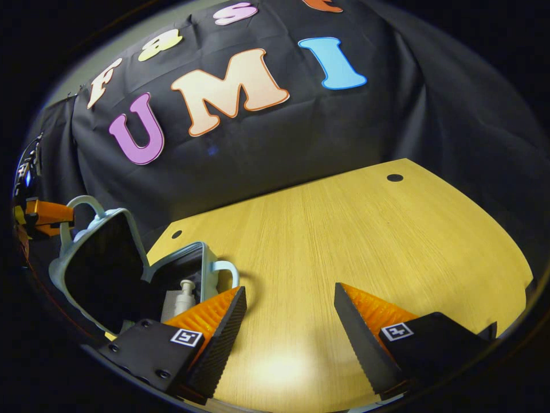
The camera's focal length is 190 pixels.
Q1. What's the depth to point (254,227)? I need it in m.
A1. Looks like 0.554 meters.

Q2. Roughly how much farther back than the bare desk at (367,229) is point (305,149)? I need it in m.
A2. Approximately 0.235 meters.

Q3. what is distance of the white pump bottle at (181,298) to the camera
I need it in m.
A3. That's 0.347 meters.

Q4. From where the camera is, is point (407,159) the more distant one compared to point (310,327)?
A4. yes

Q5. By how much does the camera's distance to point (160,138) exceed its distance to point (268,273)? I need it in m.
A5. About 0.183 meters.

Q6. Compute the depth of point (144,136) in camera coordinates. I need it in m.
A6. Its depth is about 0.548 meters.

